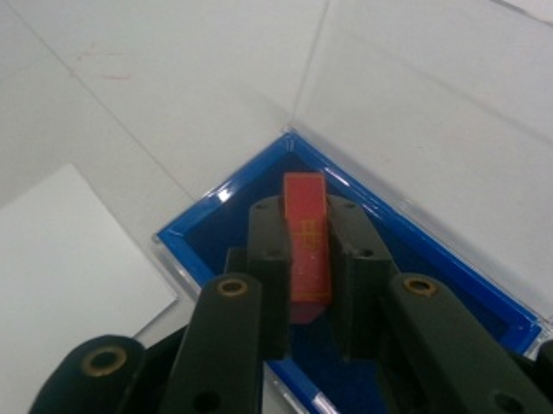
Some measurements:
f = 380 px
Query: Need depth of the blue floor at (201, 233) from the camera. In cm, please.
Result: 16.3cm.
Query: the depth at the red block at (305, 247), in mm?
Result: 93mm.
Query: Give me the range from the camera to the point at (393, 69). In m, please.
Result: 0.226m.
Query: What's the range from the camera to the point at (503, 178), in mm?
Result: 185mm.
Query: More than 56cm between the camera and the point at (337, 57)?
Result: No.
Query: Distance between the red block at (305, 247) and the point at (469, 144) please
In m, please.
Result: 0.145m.
